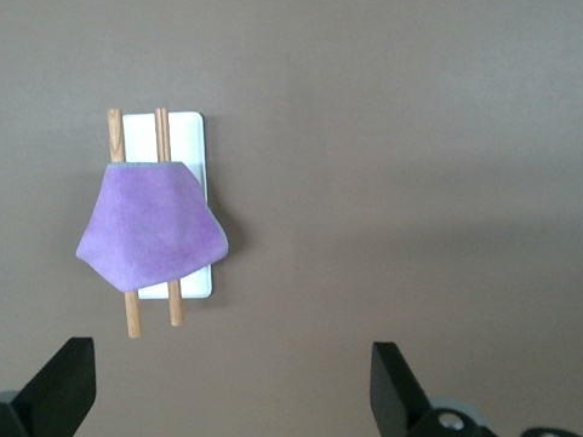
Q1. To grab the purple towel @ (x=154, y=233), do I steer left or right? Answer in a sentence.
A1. The lateral correction needed for the purple towel @ (x=154, y=233) is to the left.

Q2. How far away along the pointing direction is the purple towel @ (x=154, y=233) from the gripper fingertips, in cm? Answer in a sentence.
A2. The approach depth from the fingertips to the purple towel @ (x=154, y=233) is about 32.6 centimeters.

